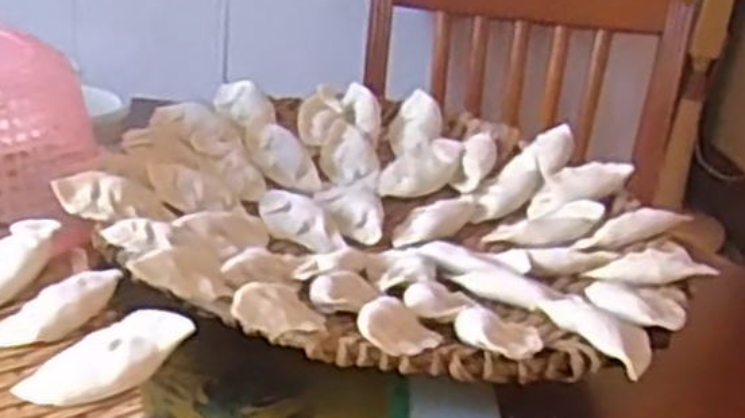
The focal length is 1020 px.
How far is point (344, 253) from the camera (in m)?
0.650
